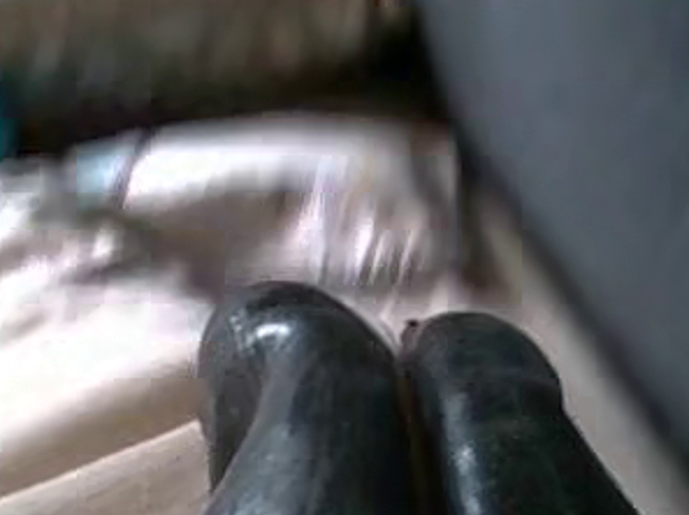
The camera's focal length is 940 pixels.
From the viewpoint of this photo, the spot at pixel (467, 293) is fifty-two centimetres away.
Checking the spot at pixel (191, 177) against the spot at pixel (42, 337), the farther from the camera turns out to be the spot at pixel (191, 177).
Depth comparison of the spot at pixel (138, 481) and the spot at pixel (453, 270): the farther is the spot at pixel (453, 270).
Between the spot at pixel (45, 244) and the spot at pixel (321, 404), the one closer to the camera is the spot at pixel (321, 404).
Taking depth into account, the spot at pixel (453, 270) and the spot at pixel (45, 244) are twenty-four centimetres apart.
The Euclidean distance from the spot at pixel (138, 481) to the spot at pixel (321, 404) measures nineteen centimetres.
